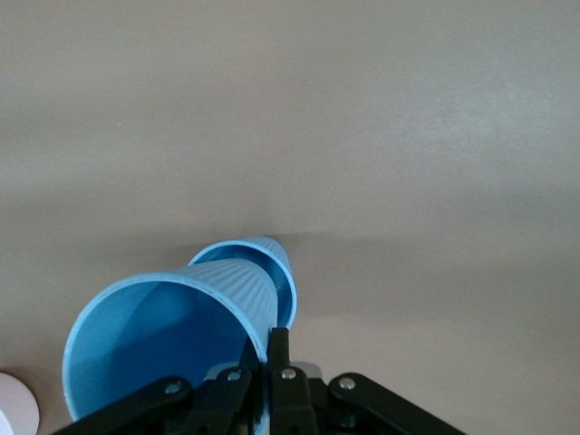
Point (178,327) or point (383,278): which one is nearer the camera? Point (178,327).
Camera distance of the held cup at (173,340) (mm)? Roughly 205 mm.
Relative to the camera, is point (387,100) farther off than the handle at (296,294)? Can't see any handle.
